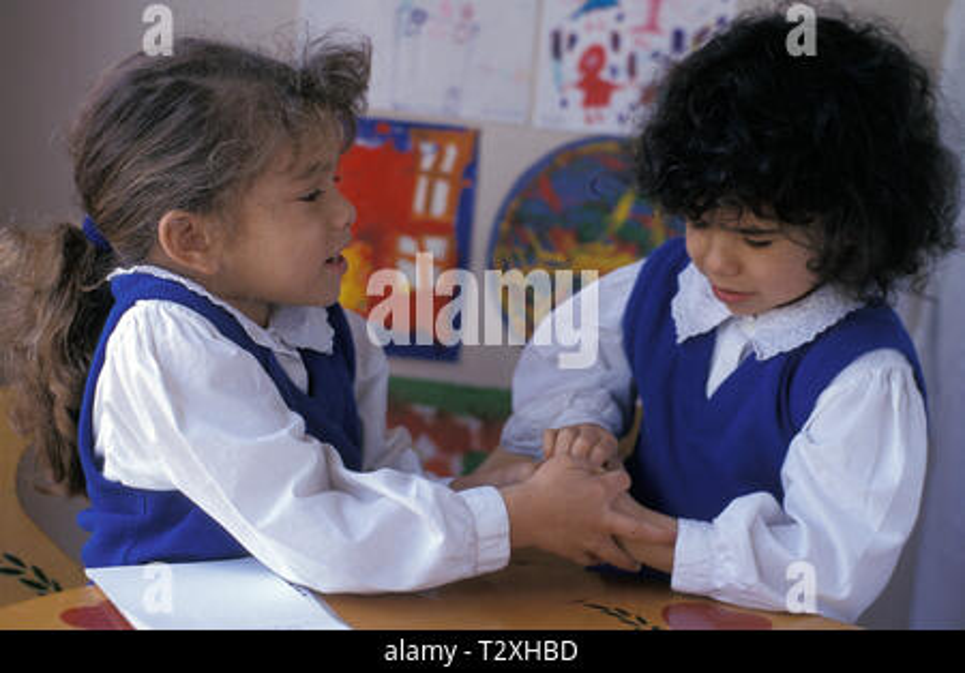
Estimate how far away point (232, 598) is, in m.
0.848
